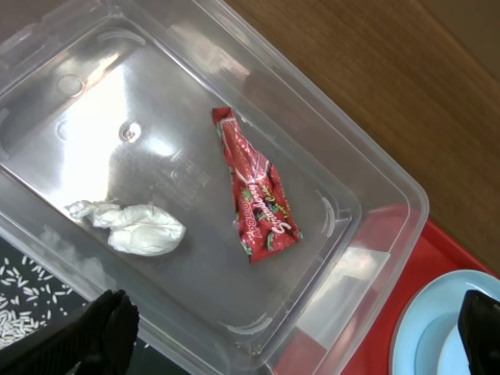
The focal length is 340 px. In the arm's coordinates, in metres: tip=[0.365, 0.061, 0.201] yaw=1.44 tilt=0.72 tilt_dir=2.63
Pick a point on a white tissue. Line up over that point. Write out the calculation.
White tissue: at (146, 230)
Where the gripper would land: (220, 274)
Offset right in the picture: about -0.059 m
Offset up in the picture: about 0.034 m
Picture right, in the arm's axes = (cos(yaw), sin(yaw)) = (cos(1.44), sin(1.44)) = (0.130, 0.991)
Picture up, in the arm's axes = (-sin(yaw), cos(yaw)) = (-0.991, 0.130)
Move = offset right * picture right + offset up * picture up = -0.059 * (0.130, 0.991) + 0.034 * (-0.991, 0.130) = (-0.041, -0.054) m
Target = tip + move = (0.365, 0.061) + (-0.041, -0.054) = (0.324, 0.007) m
Distance to move = sqrt((-0.041)^2 + (-0.054)^2) = 0.068 m
Already lined up (within 0.02 m)? 0.068 >= 0.02, so no
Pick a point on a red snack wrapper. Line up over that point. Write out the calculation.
Red snack wrapper: at (269, 230)
Where the gripper would land: (220, 274)
Offset right in the picture: about 0.038 m
Offset up in the picture: about 0.038 m
Picture right, in the arm's axes = (cos(yaw), sin(yaw)) = (cos(1.44), sin(1.44)) = (0.130, 0.991)
Picture up, in the arm's axes = (-sin(yaw), cos(yaw)) = (-0.991, 0.130)
Move = offset right * picture right + offset up * picture up = 0.038 * (0.130, 0.991) + 0.038 * (-0.991, 0.130) = (-0.033, 0.043) m
Target = tip + move = (0.365, 0.061) + (-0.033, 0.043) = (0.332, 0.104) m
Distance to move = sqrt((-0.033)^2 + 0.043^2) = 0.054 m
Already lined up (within 0.02 m)? 0.054 >= 0.02, so no
